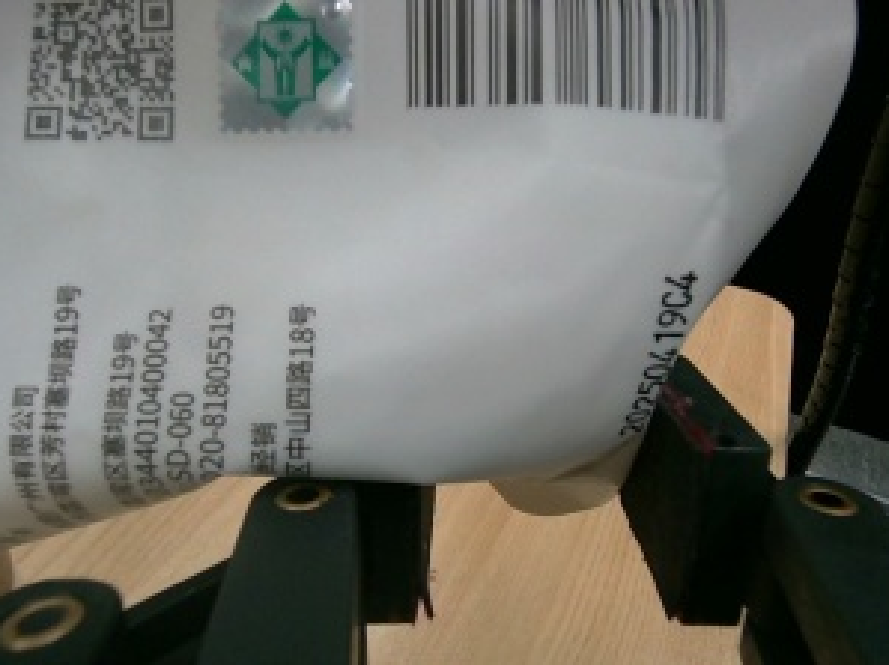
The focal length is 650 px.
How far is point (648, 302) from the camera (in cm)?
6.6
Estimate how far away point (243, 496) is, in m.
0.230
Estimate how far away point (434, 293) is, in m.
0.062
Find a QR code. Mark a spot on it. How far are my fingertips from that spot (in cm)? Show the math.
Where the fingertips would meet: at (517, 401), depth ≈ 11.4 cm
QR code: at (99, 61), depth ≈ 6.0 cm
Ahead = object depth − fingertip depth = 6.0 − 11.4 = -5.4 cm
Right of the fingertips ≈ -4.4 cm
Down from the fingertips ≈ -3.5 cm
Straight-line distance = √(ahead² + right² + down²) = √((-5.4)² + (-4.4)² + (-3.5)²) = 7.8 cm
